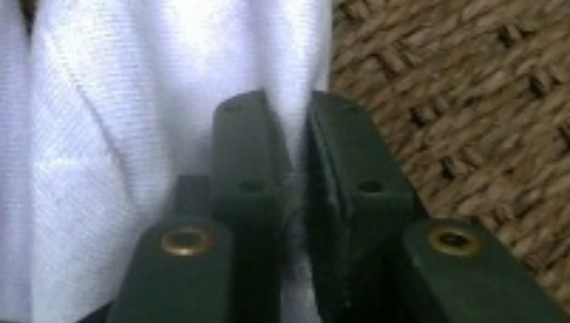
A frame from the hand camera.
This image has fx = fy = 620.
Q: Less than 130 millimetres from the camera: is that where the small folded white cloth at (177, 4) is?
A: yes
Q: What's the range from the camera to the surface at (327, 12)? A rough figure will do.
A: Close to 104 millimetres.
Q: In this image, which is closer: the surface at (63, 100) or the surface at (165, 287)?
A: Looks like the surface at (165, 287).
Q: quick q: the surface at (89, 43) under 35 millimetres from the cam?
A: no
Q: Distance of the surface at (551, 162) relative to the small folded white cloth at (177, 4)? A rough figure will do.
A: Roughly 82 millimetres.
Q: Is the surface at (463, 94) or is the surface at (77, 177) the farther one from the camera?
A: The surface at (463, 94) is the farther one.
Q: What's the z-distance of the surface at (551, 162) from the camera? A rough figure will do.
A: 129 millimetres.
